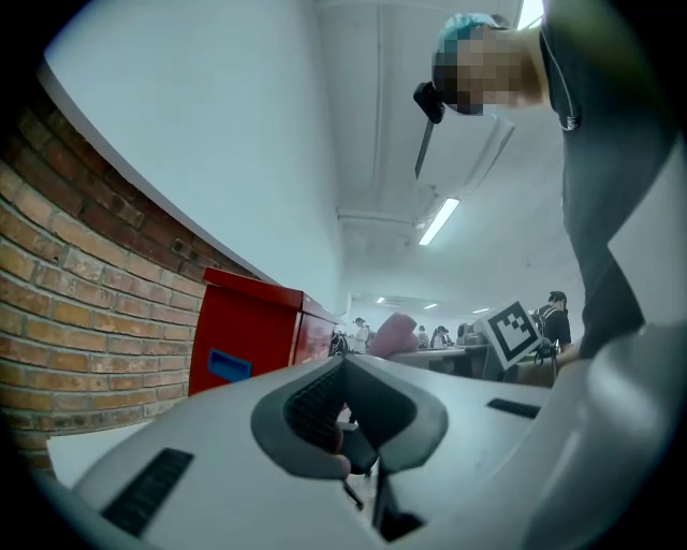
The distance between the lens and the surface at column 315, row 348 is 0.30 m.
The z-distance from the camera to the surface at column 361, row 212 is 2.33 m.
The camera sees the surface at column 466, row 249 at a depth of 2.88 m.
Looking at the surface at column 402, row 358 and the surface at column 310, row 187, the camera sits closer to the surface at column 402, row 358.
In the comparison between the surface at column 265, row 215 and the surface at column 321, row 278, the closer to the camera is the surface at column 265, row 215.
